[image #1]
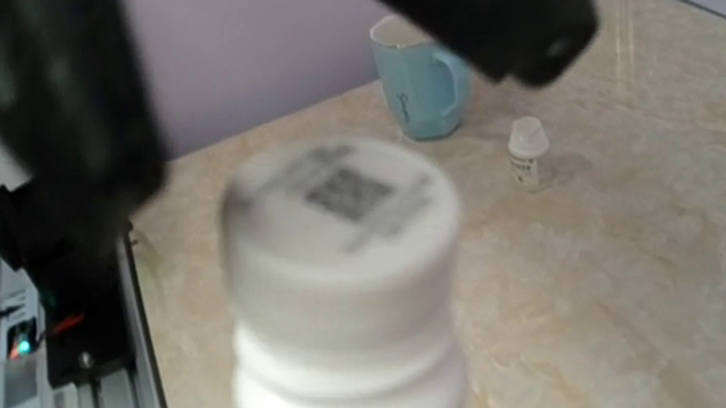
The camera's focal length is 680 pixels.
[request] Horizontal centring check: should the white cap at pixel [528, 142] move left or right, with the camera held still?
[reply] Left
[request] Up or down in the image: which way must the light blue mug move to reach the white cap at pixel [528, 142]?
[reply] Down
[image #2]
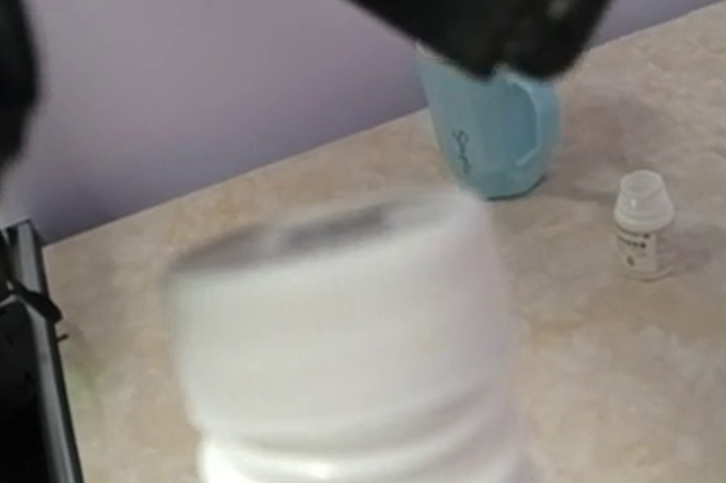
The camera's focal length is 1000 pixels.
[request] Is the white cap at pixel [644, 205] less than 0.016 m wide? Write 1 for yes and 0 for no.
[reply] 0
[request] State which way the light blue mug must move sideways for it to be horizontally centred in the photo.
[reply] Left
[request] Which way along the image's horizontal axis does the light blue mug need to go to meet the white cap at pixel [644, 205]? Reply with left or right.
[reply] Right
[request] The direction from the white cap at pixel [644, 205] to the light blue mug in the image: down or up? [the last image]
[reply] Up
